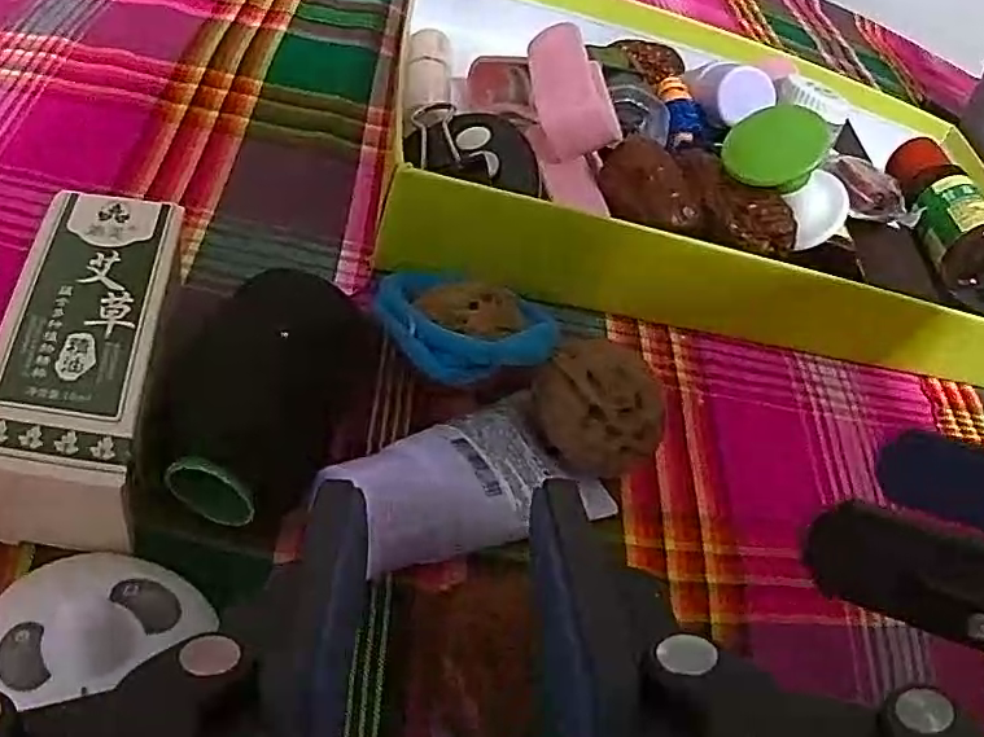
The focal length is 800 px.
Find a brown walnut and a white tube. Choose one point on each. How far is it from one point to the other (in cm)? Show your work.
Brown walnut: at (599, 407), depth ≈ 16.6 cm
White tube: at (445, 487), depth ≈ 14.5 cm
Offset in the image plane ≈ 3.5 cm
Depth offset = 16.6 - 14.5 = 2.1 cm
Straight-line distance = √(offset in the image plane² + depth offset²) = √(3.5² + 2.1²) = 4.1 cm
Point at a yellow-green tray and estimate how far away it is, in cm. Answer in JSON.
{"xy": [718, 292], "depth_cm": 21.5}
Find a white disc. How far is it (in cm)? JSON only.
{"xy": [90, 628], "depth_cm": 11.1}
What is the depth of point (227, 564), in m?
0.146
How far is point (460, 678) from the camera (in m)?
0.128
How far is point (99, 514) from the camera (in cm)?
12.5
